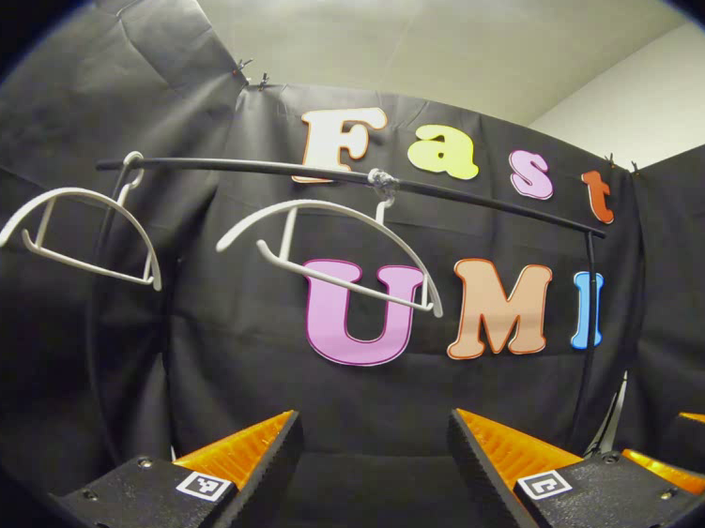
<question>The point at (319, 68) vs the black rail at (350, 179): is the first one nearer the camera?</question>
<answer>no</answer>
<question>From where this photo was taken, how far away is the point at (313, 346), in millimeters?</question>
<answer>I'd say 673 millimeters.</answer>
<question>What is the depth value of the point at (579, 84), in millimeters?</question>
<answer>Depth: 1357 millimeters.</answer>
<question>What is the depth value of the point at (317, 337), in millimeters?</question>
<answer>I'd say 680 millimeters.</answer>
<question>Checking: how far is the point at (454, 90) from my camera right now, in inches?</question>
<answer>Around 74.6 inches.</answer>
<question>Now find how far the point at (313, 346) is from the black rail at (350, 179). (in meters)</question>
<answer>Approximately 0.461 meters.</answer>
